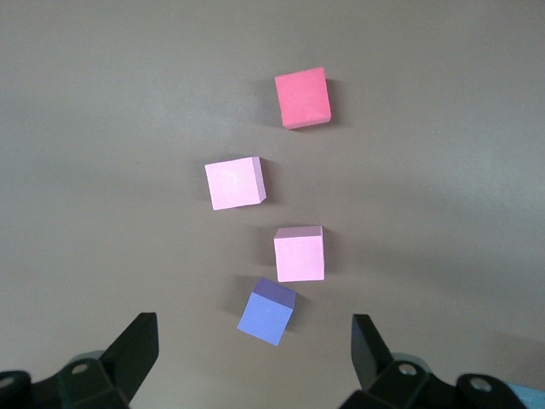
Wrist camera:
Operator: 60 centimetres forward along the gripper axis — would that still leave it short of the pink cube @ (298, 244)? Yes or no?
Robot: no
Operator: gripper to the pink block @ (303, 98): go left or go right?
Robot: right
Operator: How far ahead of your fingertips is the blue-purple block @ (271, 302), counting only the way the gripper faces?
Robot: approx. 27.5 centimetres
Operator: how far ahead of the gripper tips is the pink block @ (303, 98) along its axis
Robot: approx. 24.8 centimetres
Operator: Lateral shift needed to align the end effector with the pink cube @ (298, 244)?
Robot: 4.0 centimetres to the right
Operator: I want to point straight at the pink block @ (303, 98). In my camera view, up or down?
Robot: up
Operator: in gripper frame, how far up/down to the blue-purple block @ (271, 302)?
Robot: 9.0 centimetres down
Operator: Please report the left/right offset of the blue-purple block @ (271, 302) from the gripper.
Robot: 0.4 centimetres to the right
